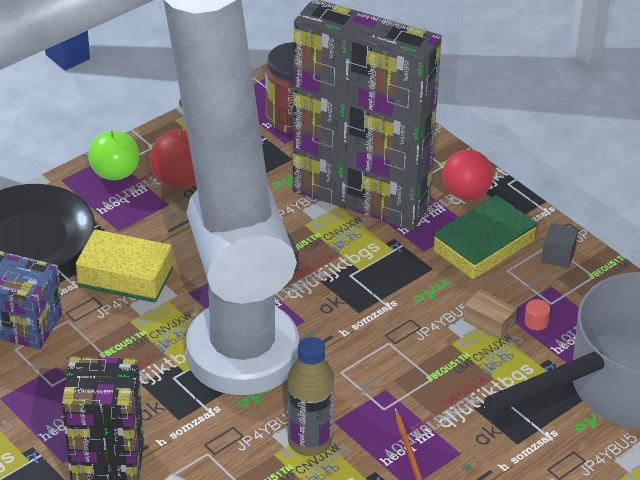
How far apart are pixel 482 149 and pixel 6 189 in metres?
1.300

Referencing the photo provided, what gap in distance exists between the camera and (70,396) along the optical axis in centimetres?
205.8

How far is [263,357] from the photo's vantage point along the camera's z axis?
225.0cm

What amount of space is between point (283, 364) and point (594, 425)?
1.214 ft

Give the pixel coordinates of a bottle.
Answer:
(310,399)

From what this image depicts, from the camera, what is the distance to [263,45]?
379.7cm

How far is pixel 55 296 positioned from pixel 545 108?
158.1 centimetres

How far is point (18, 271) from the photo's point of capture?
228.4cm

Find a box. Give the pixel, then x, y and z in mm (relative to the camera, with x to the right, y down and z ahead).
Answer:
[103, 418], at (-234, 193, 2064)

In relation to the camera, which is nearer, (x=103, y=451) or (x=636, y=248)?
(x=103, y=451)

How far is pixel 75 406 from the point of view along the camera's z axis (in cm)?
205.2

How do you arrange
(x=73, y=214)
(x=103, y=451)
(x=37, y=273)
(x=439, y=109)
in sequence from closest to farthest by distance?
(x=103, y=451) → (x=37, y=273) → (x=73, y=214) → (x=439, y=109)

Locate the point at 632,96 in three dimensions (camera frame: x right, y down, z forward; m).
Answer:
(0.604, -0.278, 3.694)

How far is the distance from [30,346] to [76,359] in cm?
22.0

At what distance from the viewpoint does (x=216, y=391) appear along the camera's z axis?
2.256 meters

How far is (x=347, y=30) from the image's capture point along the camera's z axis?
2320 mm

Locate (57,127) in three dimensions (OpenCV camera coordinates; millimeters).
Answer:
(-495, -212, 3599)

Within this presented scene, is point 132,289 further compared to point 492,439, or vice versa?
point 132,289

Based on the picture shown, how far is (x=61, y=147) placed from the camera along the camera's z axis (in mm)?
3556
